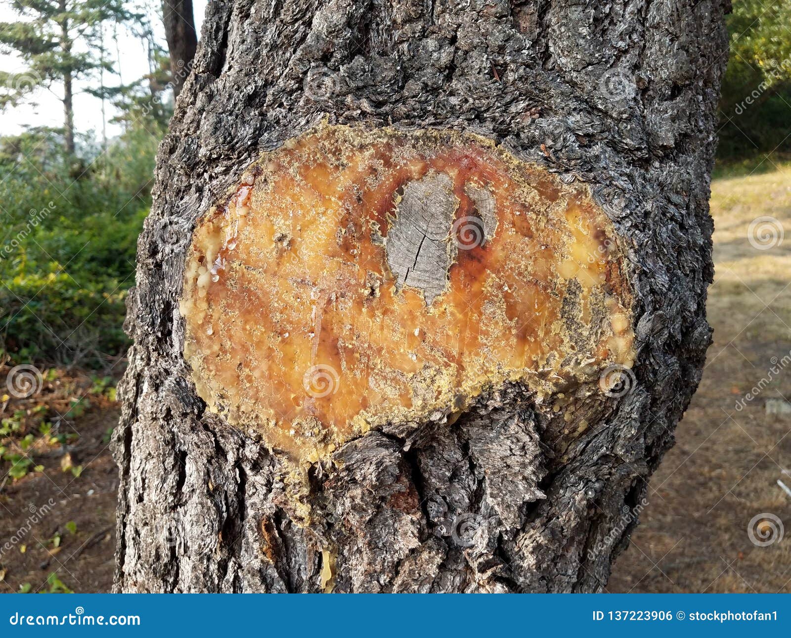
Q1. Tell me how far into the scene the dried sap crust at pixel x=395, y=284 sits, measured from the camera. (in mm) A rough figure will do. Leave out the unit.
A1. 496

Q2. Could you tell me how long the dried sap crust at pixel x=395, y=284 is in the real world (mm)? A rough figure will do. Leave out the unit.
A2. 270

